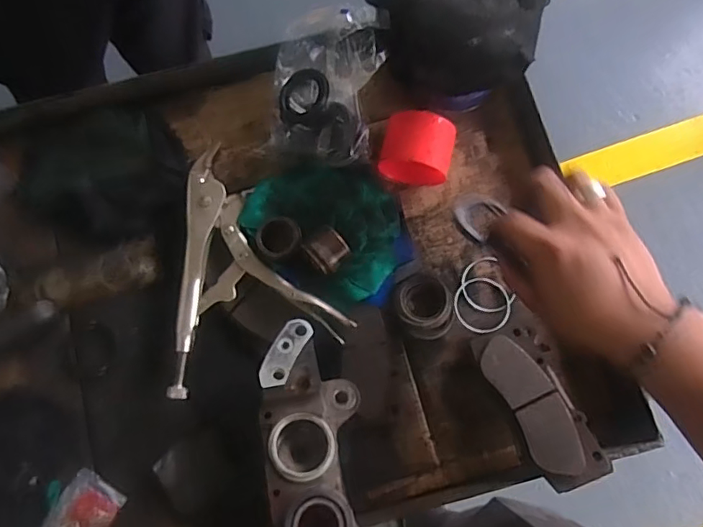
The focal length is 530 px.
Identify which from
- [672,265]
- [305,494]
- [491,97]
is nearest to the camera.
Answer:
[305,494]

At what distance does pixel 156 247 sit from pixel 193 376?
0.421 feet

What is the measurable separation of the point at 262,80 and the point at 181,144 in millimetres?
107

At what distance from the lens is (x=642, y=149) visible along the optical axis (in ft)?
4.61

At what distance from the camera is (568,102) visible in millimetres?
1463

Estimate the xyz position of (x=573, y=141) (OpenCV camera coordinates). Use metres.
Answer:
(0.612, -0.336, 1.465)

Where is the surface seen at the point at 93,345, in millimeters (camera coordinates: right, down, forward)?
(-242, 77, 496)

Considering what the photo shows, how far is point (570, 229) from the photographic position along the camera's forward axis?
355 mm

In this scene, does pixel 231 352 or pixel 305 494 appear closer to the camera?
pixel 305 494

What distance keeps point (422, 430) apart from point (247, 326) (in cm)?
18.8

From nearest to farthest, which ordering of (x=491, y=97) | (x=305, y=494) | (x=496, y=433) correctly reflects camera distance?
(x=305, y=494), (x=496, y=433), (x=491, y=97)

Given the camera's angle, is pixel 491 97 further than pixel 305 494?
Yes

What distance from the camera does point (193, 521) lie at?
0.46 metres

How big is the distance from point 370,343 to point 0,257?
0.36m

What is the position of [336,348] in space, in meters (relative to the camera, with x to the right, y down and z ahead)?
(-0.014, 0.078, 0.487)

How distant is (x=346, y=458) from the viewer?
1.580 feet

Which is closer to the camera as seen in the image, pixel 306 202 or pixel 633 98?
pixel 306 202

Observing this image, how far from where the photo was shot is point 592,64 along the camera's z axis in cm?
145.9

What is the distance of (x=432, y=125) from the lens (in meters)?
0.47

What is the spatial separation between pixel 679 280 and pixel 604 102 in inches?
20.06

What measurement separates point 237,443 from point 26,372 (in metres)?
0.20

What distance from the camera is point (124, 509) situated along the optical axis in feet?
1.54

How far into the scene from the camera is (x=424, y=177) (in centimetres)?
49.1
